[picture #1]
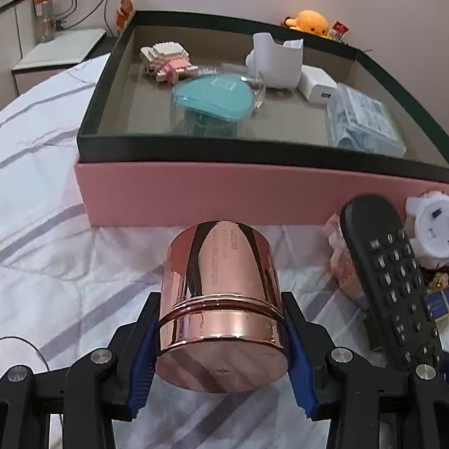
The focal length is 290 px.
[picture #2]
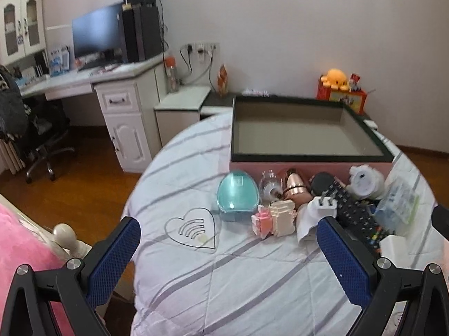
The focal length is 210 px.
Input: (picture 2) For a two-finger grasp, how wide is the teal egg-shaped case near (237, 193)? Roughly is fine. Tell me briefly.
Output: The width across the teal egg-shaped case near (237, 193) works out to 5 centimeters.
